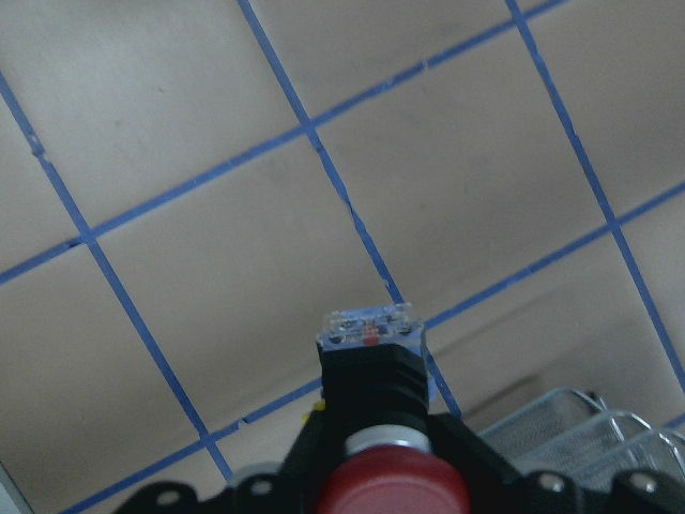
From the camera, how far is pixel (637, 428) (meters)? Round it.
Maybe 0.53 m.
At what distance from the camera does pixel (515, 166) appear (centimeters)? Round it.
Somewhere near 51 cm.
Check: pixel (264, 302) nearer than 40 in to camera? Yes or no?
Yes.
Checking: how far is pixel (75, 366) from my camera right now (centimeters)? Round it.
Maybe 49 cm.
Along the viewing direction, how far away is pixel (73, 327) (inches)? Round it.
19 in or so.
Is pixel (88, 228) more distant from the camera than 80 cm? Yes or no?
No.
